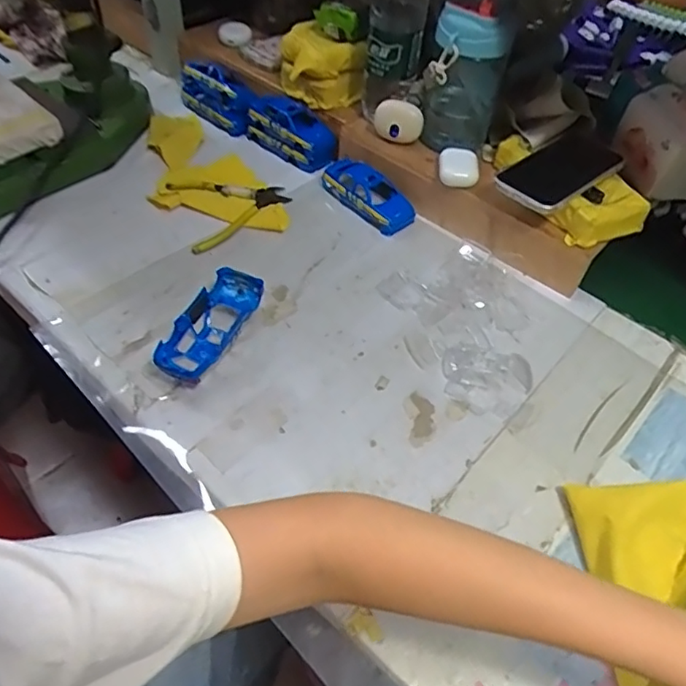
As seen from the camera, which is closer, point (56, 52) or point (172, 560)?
point (172, 560)

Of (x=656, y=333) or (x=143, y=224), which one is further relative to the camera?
(x=143, y=224)

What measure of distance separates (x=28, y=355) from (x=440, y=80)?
59.7 cm

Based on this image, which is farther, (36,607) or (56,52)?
(56,52)

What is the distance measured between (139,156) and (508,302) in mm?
515

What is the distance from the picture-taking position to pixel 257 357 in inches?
22.02

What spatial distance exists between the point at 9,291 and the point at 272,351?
28.0cm

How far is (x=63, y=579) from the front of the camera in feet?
0.739

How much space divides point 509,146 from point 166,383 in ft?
1.534

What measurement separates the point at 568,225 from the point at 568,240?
16 mm

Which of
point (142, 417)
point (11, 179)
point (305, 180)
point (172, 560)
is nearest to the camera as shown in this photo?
point (172, 560)

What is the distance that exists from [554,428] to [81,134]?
2.100ft

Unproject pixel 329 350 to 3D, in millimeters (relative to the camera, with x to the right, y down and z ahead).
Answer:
(-13, 8, 567)

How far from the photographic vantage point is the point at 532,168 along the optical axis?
24.79 inches

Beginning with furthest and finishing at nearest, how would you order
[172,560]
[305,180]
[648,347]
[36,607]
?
[305,180] → [648,347] → [172,560] → [36,607]

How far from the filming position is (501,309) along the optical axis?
61.2 centimetres

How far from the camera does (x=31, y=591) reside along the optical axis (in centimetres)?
21.8

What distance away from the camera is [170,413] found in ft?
1.686

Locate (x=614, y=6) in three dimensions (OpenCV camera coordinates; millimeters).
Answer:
(542, -671, 1131)

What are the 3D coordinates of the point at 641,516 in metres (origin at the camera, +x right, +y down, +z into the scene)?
(0.227, 0.132, 0.433)

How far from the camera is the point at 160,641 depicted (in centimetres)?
25.1

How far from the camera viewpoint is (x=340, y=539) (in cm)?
29.7

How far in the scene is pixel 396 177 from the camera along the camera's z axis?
28.98 inches
